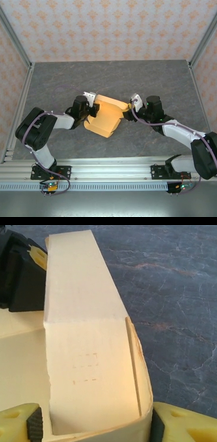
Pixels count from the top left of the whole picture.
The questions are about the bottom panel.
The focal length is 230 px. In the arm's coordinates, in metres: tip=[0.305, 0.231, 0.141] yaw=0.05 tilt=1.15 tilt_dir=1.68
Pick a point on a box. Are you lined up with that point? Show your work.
Box: at (80, 357)
Where the gripper would land, going straight down: (95, 413)
Offset right in the picture ≈ -0.004 m
Offset up in the picture ≈ 0.018 m
Picture right, in the arm's axes = (cos(yaw), sin(yaw)) = (cos(0.05), sin(0.05)) = (0.999, 0.050)
Picture up, in the arm's axes = (-sin(yaw), cos(yaw)) = (-0.050, 0.999)
Move = offset right × picture right + offset up × picture up = -0.004 × (0.999, 0.050) + 0.018 × (-0.050, 0.999) = (-0.005, 0.018) m
New position = tip + move = (0.305, 0.231) + (-0.005, 0.018) = (0.300, 0.249) m
Length of the move = √((-0.005)² + 0.018²) = 0.019 m
Lined up (within 0.02 m)? 0.019 < 0.02, so yes
